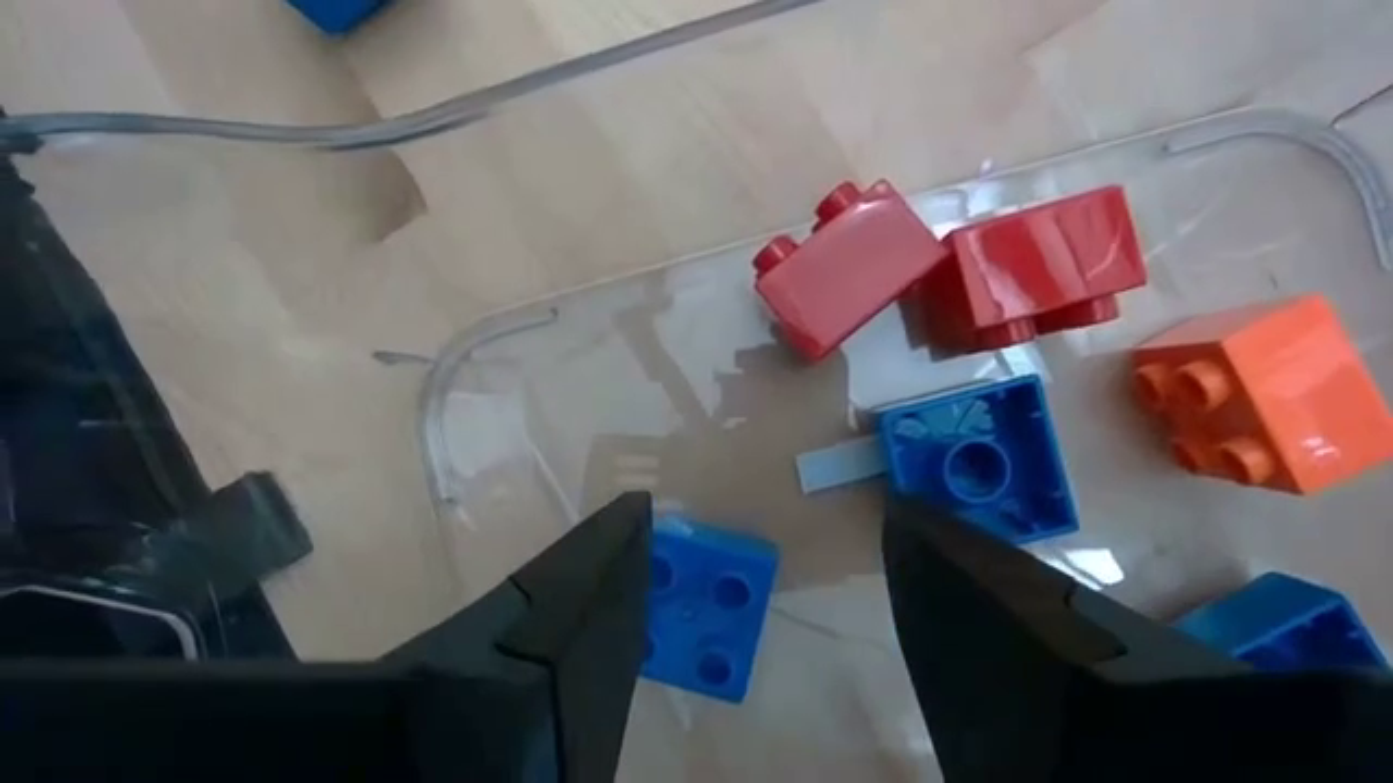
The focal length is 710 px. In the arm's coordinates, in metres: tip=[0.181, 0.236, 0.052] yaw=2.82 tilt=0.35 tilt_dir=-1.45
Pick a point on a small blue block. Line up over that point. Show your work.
Small blue block: at (712, 564)
Where the gripper would land: (785, 461)
Error right in the image: about -0.015 m
Error up in the image: about -0.020 m
Image right, in the arm's axes = (cos(yaw), sin(yaw)) = (cos(2.82), sin(2.82)) = (-0.949, 0.316)
Image up, in the arm's axes = (-sin(yaw), cos(yaw)) = (-0.316, -0.949)
Move = error right * image right + error up * image up = -0.015 * (-0.949, 0.316) + (-0.020) * (-0.316, -0.949) = (0.021, 0.014) m
New position = tip + move = (0.181, 0.236) + (0.021, 0.014) = (0.202, 0.250) m
Distance to move = sqrt(0.021^2 + 0.014^2) = 0.025 m
Lined up already (within 0.02 m)? 0.025 >= 0.02, so no
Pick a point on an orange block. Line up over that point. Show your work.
Orange block: at (1254, 383)
Where the gripper would land: (785, 461)
Error right in the image: about 0.086 m
Error up in the image: about 0.019 m
Image right, in the arm's axes = (cos(yaw), sin(yaw)) = (cos(2.82), sin(2.82)) = (-0.949, 0.316)
Image up, in the arm's axes = (-sin(yaw), cos(yaw)) = (-0.316, -0.949)
Move = error right * image right + error up * image up = 0.086 * (-0.949, 0.316) + 0.019 * (-0.316, -0.949) = (-0.088, 0.009) m
New position = tip + move = (0.181, 0.236) + (-0.088, 0.009) = (0.093, 0.245) m
Distance to move = sqrt((-0.088)^2 + 0.009^2) = 0.088 m
Lined up already (within 0.02 m)? 0.088 >= 0.02, so no
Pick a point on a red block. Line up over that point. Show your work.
Red block: at (834, 279)
Where the gripper would land: (785, 461)
Error right in the image: about 0.010 m
Error up in the image: about 0.039 m
Image right, in the arm's axes = (cos(yaw), sin(yaw)) = (cos(2.82), sin(2.82)) = (-0.949, 0.316)
Image up, in the arm's axes = (-sin(yaw), cos(yaw)) = (-0.316, -0.949)
Move = error right * image right + error up * image up = 0.010 * (-0.949, 0.316) + 0.039 * (-0.316, -0.949) = (-0.022, -0.034) m
New position = tip + move = (0.181, 0.236) + (-0.022, -0.034) = (0.159, 0.202) m
Distance to move = sqrt((-0.022)^2 + (-0.034)^2) = 0.040 m
Lined up already (within 0.02 m)? 0.040 >= 0.02, so no
